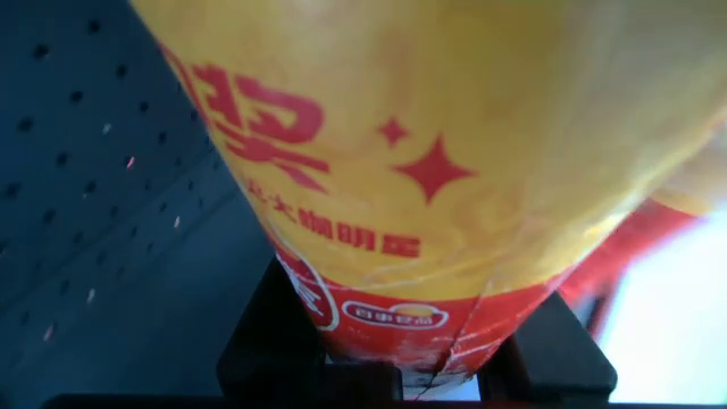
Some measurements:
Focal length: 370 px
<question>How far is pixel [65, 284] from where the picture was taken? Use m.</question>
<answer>0.232</answer>
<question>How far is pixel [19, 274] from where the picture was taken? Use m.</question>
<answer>0.205</answer>
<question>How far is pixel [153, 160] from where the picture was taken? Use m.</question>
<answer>0.242</answer>
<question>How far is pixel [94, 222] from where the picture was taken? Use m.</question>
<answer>0.228</answer>
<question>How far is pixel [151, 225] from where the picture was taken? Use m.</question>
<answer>0.266</answer>
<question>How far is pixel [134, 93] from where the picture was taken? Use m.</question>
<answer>0.209</answer>
